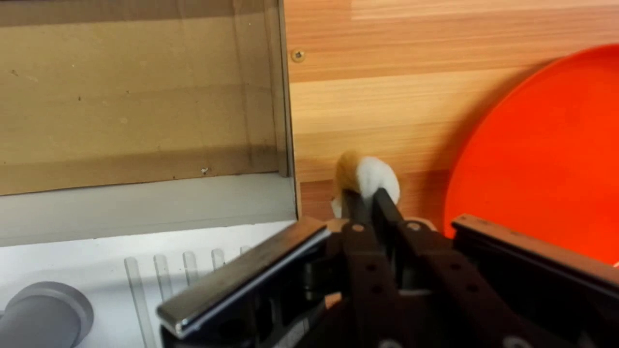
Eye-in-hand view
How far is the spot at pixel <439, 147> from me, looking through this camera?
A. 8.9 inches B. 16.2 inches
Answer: A
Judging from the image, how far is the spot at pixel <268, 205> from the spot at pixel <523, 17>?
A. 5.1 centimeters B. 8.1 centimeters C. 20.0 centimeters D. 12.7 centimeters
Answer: C
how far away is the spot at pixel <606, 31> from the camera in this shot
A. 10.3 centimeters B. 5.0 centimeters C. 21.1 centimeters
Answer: C
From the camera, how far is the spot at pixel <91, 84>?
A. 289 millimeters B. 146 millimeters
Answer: A
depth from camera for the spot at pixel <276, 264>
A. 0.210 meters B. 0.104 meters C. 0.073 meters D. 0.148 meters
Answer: B
